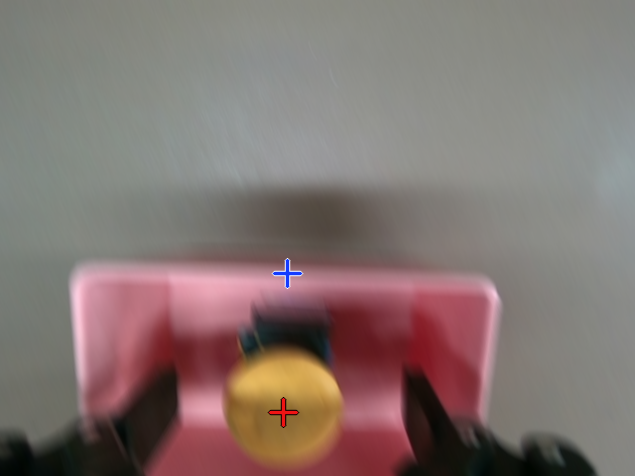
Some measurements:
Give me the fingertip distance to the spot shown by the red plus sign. 4 centimeters
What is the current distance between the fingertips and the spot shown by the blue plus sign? 6 centimeters
